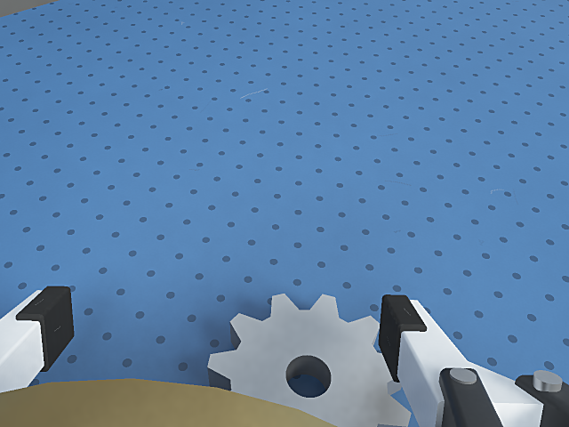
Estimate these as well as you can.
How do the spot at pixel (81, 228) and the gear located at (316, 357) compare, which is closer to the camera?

gear located at (316, 357)

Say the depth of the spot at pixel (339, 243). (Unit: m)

0.189

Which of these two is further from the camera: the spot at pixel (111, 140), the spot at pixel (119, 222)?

spot at pixel (111, 140)

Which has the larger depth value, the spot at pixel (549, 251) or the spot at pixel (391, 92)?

spot at pixel (391, 92)

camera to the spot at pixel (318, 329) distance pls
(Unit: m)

0.150

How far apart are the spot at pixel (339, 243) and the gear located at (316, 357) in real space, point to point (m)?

0.055

